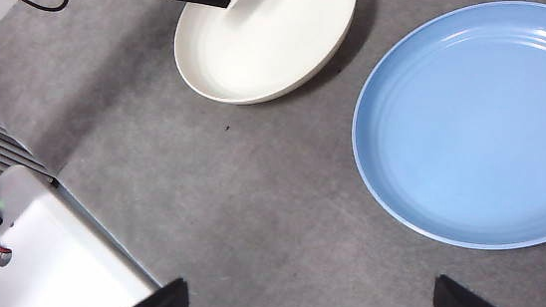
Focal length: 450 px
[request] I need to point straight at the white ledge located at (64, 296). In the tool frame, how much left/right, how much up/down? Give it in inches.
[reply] Left by 9.3 inches, down by 7.3 inches.
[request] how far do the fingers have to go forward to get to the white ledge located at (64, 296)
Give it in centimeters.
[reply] 26.2 centimeters.
